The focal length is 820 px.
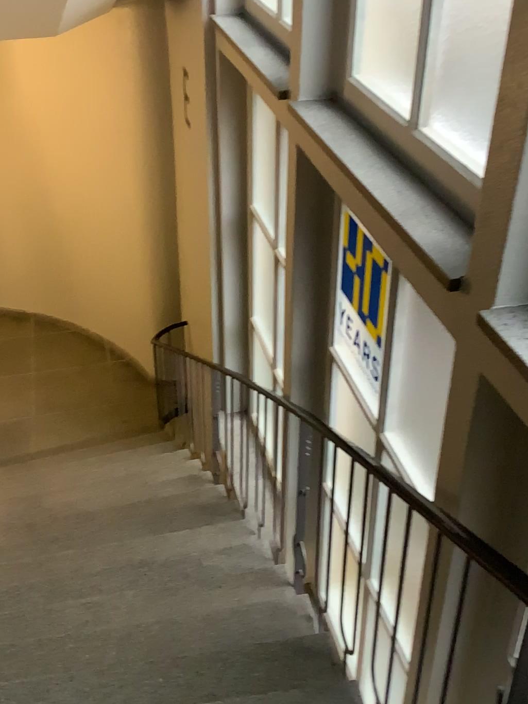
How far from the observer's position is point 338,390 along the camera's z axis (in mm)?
3865

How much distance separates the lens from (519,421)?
204 cm

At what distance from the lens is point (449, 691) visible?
8.36 ft

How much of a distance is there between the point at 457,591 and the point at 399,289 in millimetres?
1056

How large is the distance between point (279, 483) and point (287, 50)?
2105 millimetres

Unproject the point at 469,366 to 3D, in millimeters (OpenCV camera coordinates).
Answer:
(513, 38, 2054)

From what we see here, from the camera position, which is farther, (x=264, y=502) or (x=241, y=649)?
(x=264, y=502)

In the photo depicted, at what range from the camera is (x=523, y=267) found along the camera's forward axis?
1833mm

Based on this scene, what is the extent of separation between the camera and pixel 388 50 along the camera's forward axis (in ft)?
9.12

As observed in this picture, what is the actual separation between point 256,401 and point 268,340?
0.37 m

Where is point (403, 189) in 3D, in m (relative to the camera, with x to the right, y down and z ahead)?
(0.42, -0.49, 2.45)

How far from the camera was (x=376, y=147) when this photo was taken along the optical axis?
2752mm

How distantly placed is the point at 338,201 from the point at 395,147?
701 millimetres

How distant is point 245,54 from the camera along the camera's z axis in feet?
13.4

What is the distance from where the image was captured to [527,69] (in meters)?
1.61

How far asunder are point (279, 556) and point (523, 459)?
6.35 ft

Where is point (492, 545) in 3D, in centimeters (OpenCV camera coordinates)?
(62, 52, 227)

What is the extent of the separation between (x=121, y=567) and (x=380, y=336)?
168 centimetres

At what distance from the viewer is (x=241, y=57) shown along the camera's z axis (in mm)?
4123
